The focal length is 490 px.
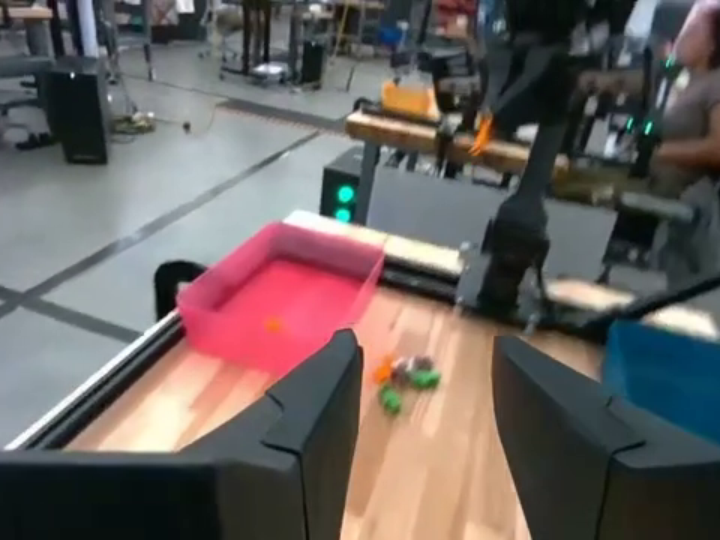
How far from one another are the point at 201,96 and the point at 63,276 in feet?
11.60

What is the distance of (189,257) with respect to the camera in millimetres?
2428

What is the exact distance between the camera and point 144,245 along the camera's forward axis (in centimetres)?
247.9

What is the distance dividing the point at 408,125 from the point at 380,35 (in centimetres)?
439.2

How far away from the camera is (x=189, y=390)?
52.5cm

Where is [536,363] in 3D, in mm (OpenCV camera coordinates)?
(31, 17, 85)

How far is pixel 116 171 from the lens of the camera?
3.26 metres

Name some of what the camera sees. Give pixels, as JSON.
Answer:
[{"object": "person", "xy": [705, 90]}]

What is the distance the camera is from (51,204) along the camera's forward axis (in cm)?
275.1

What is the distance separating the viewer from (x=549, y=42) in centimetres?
38.3

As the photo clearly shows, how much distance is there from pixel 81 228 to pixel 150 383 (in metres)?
2.38

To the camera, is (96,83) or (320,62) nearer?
(96,83)

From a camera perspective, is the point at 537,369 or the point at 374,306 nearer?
the point at 537,369

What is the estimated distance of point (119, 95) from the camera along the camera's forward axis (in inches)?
168.34

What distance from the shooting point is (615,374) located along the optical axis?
554mm

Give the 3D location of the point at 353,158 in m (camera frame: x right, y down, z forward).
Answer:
(-0.030, -0.556, 2.432)

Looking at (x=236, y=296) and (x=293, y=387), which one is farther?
(x=236, y=296)

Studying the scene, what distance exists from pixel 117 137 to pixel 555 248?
343.9 centimetres
